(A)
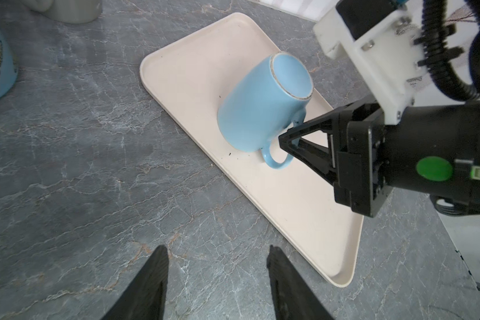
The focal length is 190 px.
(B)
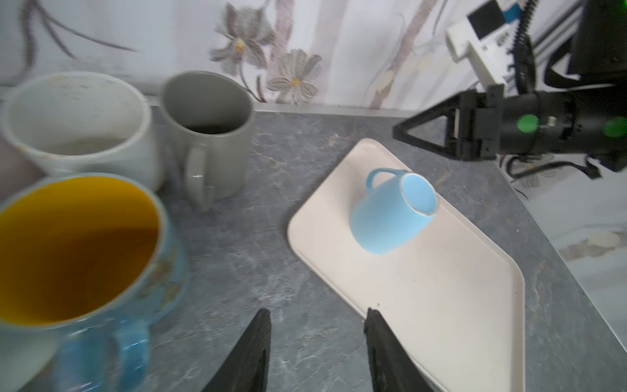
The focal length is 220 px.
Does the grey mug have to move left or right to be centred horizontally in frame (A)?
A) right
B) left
A) right
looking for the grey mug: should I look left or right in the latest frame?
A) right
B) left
B) left
